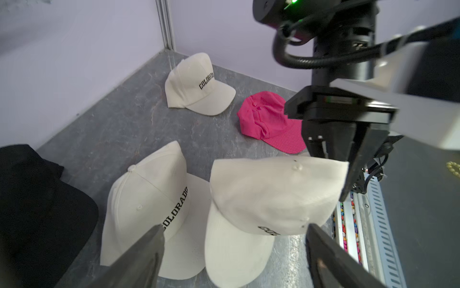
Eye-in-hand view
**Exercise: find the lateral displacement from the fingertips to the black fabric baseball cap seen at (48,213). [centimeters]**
Roughly 32.1 centimeters to the left.

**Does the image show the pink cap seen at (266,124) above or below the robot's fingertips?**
In the image, the pink cap seen at (266,124) is above the robot's fingertips.

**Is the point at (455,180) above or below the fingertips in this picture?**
The point at (455,180) appears above the fingertips in the picture.

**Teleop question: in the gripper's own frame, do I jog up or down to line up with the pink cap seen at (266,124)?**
You'd move down.

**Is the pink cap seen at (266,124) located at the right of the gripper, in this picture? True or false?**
True.

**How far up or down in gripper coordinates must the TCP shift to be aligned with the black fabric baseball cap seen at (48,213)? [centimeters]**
It's 14.4 centimeters down.

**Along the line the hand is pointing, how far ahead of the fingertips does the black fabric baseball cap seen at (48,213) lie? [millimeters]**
About 137 millimeters.

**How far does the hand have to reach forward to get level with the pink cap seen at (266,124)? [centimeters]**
About 39.5 centimeters, forward only.

